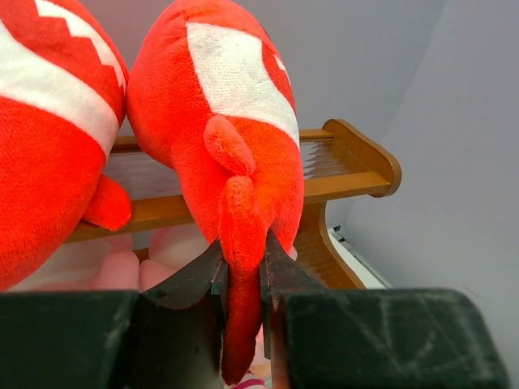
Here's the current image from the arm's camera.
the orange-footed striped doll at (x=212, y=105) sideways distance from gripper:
Left by 18 millimetres.
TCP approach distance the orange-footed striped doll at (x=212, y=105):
50 millimetres.
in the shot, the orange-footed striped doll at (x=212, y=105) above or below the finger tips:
Above.
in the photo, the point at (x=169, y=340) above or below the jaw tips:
Below.
